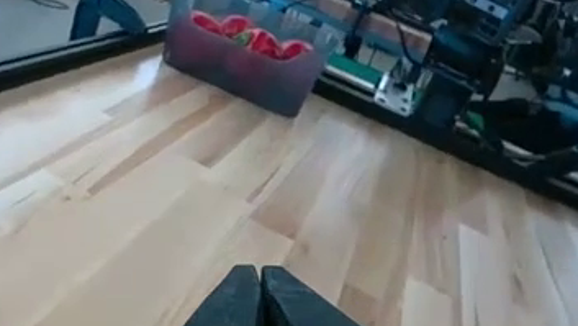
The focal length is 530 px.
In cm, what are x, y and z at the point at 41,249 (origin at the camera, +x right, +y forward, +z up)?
(-14.1, 28.6, -4.9)

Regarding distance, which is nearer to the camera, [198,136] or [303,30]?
[198,136]

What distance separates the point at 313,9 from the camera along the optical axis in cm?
179.6

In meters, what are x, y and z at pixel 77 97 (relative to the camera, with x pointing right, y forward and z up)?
(-0.193, 0.469, 0.060)

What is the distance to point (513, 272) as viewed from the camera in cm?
49.4

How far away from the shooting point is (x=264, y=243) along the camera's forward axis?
1.248ft

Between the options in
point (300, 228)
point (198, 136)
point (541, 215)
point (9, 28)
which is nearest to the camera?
point (300, 228)

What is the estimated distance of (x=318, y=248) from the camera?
404mm

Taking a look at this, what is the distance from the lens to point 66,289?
267 millimetres

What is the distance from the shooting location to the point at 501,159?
0.722 m

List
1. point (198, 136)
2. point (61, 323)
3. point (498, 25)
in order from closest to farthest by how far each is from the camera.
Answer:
point (61, 323), point (198, 136), point (498, 25)

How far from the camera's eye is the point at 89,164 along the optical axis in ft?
1.252

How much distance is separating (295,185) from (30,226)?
0.793ft

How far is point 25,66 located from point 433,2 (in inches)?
15.38

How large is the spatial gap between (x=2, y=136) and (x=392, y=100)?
529mm

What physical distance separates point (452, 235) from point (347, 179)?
0.109 m

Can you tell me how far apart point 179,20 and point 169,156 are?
21.8 centimetres

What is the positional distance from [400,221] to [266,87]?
217mm

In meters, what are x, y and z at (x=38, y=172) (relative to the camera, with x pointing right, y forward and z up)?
(-0.173, 0.347, -0.006)

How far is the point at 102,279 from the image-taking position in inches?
11.20

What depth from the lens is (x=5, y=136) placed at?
1.210ft

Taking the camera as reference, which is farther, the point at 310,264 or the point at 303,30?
the point at 303,30

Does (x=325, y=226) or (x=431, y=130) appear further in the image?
(x=431, y=130)
